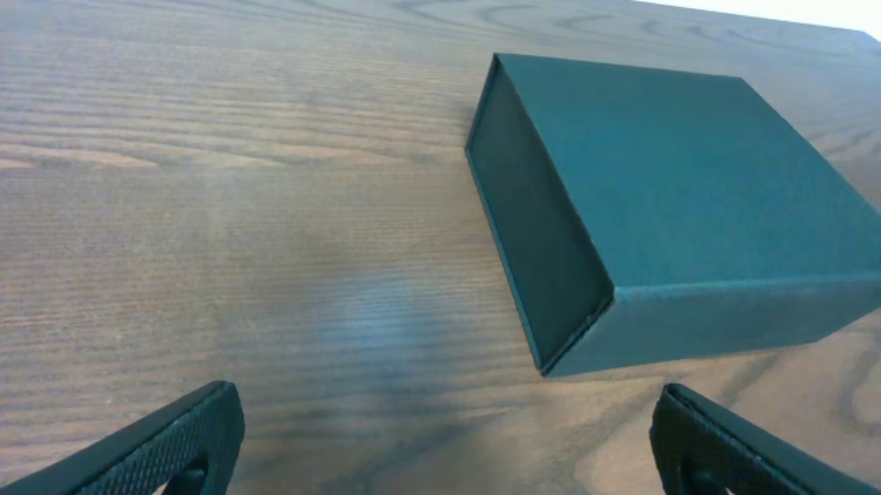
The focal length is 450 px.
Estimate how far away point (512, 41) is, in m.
0.476
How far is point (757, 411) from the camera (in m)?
0.253
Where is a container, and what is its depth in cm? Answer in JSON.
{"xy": [675, 206], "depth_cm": 21.9}
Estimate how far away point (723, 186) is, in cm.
23.9
